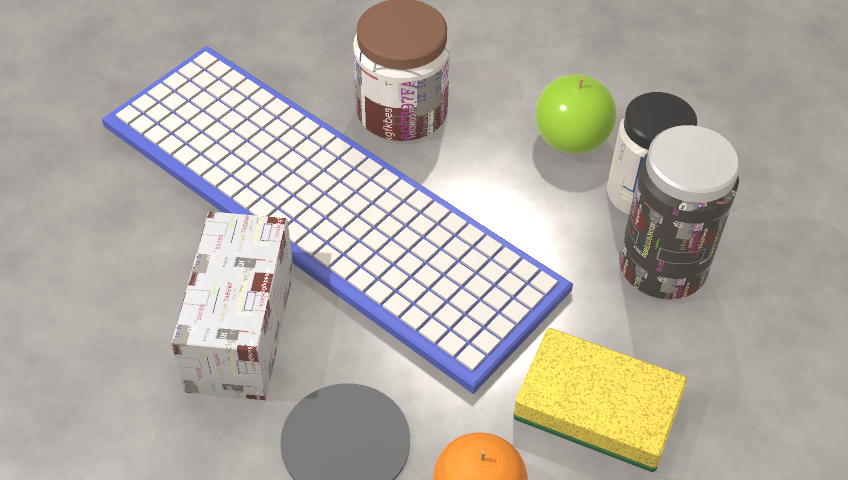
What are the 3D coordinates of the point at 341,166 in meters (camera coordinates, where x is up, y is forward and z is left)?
(0.064, 1.029, 0.072)

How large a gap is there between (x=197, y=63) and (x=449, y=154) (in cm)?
25.7

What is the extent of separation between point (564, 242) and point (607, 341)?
10.4 centimetres

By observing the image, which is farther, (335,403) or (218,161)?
(218,161)

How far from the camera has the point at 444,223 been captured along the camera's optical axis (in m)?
0.990

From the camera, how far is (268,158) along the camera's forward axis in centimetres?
103.3

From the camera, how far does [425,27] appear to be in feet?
3.322

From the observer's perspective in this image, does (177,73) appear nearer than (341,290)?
No

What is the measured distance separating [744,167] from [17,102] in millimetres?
673

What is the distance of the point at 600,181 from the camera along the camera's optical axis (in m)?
1.045

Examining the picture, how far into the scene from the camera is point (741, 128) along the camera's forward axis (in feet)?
3.570

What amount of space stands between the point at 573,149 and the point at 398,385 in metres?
0.275

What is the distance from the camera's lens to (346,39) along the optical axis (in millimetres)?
1155

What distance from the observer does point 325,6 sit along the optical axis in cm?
118.5

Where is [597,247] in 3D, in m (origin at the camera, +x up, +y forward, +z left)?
(-0.006, 0.999, -0.148)

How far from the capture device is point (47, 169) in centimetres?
104.4

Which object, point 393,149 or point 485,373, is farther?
point 393,149

